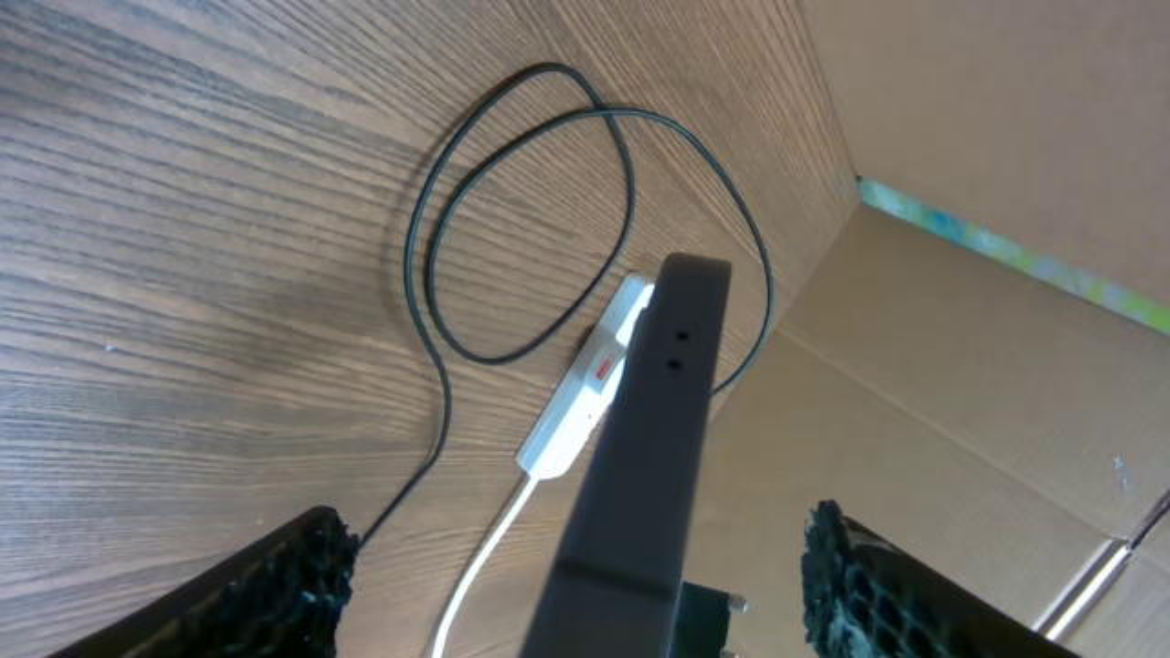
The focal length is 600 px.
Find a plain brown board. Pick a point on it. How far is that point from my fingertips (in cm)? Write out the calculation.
Where the fingertips would meet: at (581, 540), depth: about 9.5 cm
Plain brown board: at (1030, 373), depth: about 68.9 cm
Forward = object depth - fingertip depth = 68.9 - 9.5 = 59.4 cm
Right of the fingertips: about 52.0 cm
Down from the fingertips: about 1.8 cm
Distance = sqrt(forward^2 + right^2 + down^2) = sqrt(59.4^2 + 52.0^2 + 1.8^2) = 79.0 cm
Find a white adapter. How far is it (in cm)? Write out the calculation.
Location: (578, 403)
Edge pixels: (533, 478), (652, 283)
Span in the image = sqrt((652 - 533)^2 + (478 - 283)^2) = 228 px
Actual span: about 20.8 cm
Depth = focal length * actual span / span in the image = 600 * 20.8 / 228 = 54.7 cm
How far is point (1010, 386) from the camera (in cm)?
69.7
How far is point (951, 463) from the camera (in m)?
0.71
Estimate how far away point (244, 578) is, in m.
0.07
